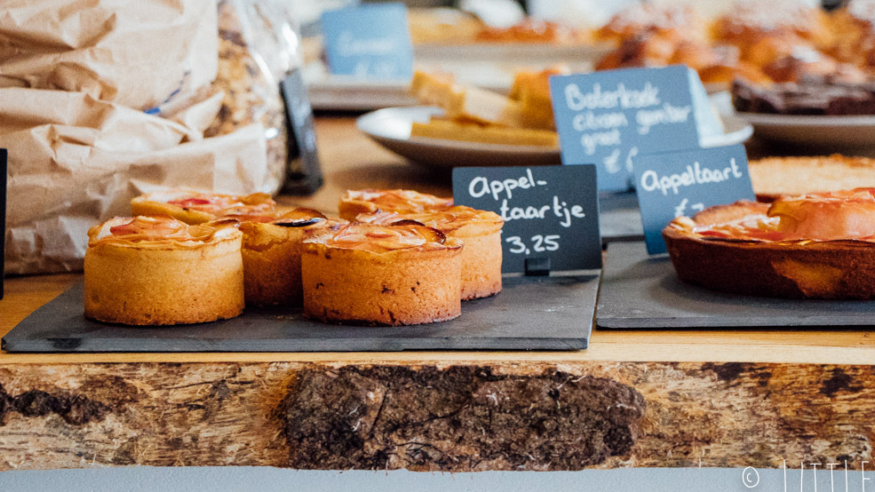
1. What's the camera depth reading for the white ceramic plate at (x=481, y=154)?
47.4 inches
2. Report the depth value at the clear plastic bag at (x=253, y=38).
43.9 inches
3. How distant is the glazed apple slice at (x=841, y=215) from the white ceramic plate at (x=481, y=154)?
15.3 inches
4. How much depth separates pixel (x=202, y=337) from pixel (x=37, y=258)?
5.5 inches
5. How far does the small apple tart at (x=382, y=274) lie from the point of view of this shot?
33.1 inches
